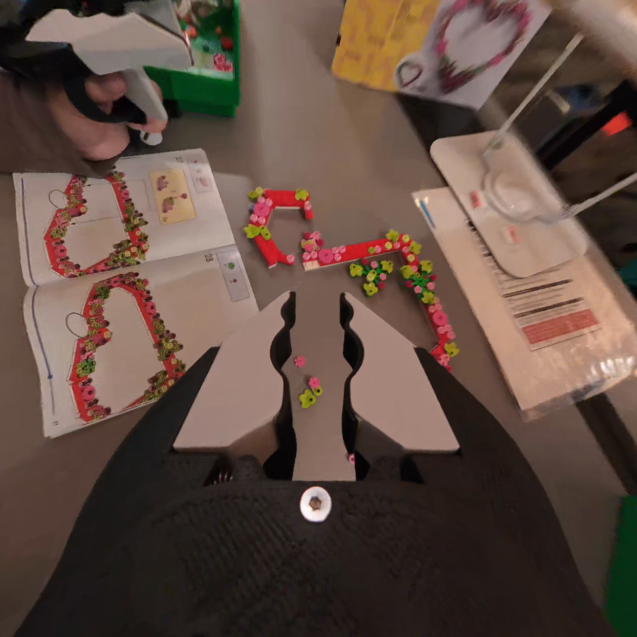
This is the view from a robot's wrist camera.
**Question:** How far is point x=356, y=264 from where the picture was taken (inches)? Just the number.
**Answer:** 11.5

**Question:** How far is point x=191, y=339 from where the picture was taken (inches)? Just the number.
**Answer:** 9.2

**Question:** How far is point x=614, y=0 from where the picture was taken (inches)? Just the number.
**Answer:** 8.4

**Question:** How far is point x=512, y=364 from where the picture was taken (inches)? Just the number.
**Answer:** 11.4

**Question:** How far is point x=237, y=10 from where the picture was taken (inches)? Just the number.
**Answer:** 9.3

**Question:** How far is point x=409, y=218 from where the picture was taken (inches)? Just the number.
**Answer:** 13.0

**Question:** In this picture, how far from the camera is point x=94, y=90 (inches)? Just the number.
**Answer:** 7.1

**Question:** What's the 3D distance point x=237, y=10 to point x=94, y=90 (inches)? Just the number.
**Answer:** 6.0

